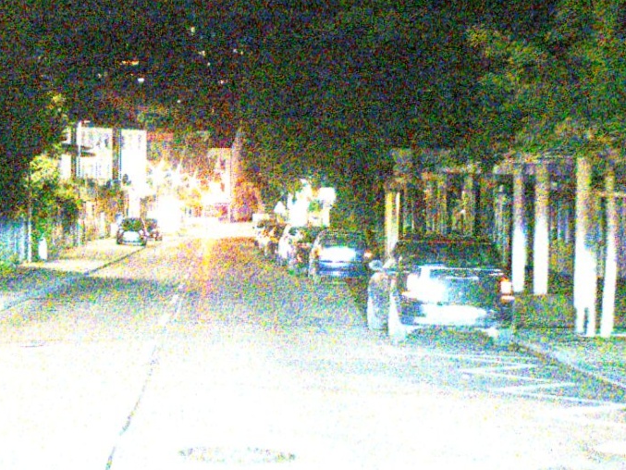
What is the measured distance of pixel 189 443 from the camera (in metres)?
10.2

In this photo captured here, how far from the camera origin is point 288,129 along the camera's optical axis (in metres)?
58.2

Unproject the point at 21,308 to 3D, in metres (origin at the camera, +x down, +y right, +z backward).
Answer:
(1.32, -5.49, -27.91)

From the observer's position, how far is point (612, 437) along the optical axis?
11.4 meters

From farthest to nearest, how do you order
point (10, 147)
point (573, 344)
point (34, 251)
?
point (34, 251) > point (10, 147) > point (573, 344)

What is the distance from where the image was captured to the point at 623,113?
20086 millimetres

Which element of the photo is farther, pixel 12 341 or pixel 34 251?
pixel 34 251

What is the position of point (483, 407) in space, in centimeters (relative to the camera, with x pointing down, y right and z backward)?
(143, 147, -1306)

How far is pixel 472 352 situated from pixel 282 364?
149 inches

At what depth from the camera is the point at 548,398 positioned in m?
14.0

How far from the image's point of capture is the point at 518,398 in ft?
45.9

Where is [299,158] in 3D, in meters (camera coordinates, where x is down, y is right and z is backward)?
(-2.97, -0.60, -61.10)

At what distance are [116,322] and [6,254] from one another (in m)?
18.6

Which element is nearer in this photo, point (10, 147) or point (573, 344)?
point (573, 344)

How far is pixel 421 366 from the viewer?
17.0 meters

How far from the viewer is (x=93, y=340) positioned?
64.5 feet

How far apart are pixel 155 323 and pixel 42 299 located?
334 inches

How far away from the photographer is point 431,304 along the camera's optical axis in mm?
20063

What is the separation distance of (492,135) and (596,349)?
30.1ft

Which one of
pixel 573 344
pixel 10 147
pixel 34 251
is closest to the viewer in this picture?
pixel 573 344

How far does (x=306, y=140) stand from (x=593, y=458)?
1996 inches

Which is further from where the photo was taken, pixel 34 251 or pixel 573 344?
pixel 34 251

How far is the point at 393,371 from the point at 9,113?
22336mm
